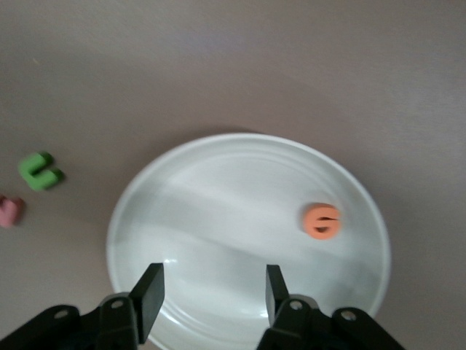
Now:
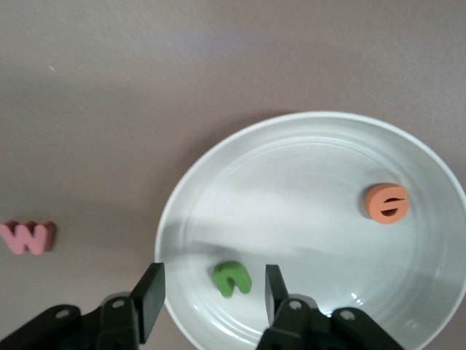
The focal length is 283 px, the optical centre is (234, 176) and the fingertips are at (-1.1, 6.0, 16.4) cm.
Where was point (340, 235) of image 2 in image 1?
[278, 242]
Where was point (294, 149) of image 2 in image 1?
[249, 162]
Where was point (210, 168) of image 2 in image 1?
[176, 161]
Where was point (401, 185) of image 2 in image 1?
[335, 207]
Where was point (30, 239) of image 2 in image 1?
[1, 213]
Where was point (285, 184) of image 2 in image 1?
[237, 190]
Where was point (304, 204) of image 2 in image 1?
[250, 210]
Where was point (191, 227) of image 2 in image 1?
[151, 208]
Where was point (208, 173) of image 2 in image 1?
[176, 164]
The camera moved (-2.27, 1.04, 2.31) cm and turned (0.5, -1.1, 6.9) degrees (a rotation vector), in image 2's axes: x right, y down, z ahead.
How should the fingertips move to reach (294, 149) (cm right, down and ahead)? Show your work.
Match in image 1: (249, 162)
Lens distortion: small
With the camera's turn undone = (249, 162) rotated by (-0.5, 1.1, -6.9) degrees = (253, 162)
Shift in x = 253 - 294 = -41 px
Pixels from centre = 253 - 234 = 19 px
Depth = (focal length * move right - pixels from centre * move ahead) / shift = (283 * (-2.27) - 19 * 2.31) / (-41) = (-642.41 - 43.89) / (-41) = -686.3 / (-41) = 16.7 cm
Right of the camera = (x - centre x) * depth / focal length = (294 - 234) * 16.7 / 283 = 3.5 cm
Down from the camera = (y - centre y) * depth / focal length = (149 - 176) * 16.7 / 283 = -1.6 cm
Offset = (right, down, depth) - fingertips = (3.5, -1.6, 16.7) - (-1.1, 6.0, 16.4) = (4.6, -7.6, 0.3) cm
Between the fingers? no
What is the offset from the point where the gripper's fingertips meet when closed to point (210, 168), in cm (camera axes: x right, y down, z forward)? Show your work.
Match in image 1: (176, 161)
Lens distortion: small
With the camera's turn undone = (176, 161) rotated by (-0.5, 1.1, -6.9) degrees = (180, 170)
Shift in x = 180 - 210 = -30 px
Pixels from centre = 180 - 234 = -54 px
Depth = (focal length * move right - pixels from centre * move ahead) / shift = (283 * (-2.27) - (-54) * 2.31) / (-30) = (-642.41 - (-124.74)) / (-30) = -517.67 / (-30) = 17.3 cm
Right of the camera = (x - centre x) * depth / focal length = (210 - 234) * 17.3 / 283 = -1.5 cm
Down from the camera = (y - centre y) * depth / focal length = (168 - 176) * 17.3 / 283 = -0.5 cm
Offset = (right, down, depth) - fingertips = (-1.5, -0.5, 17.3) - (-1.1, 6.0, 16.4) = (-0.4, -6.5, 0.9) cm
Between the fingers? no
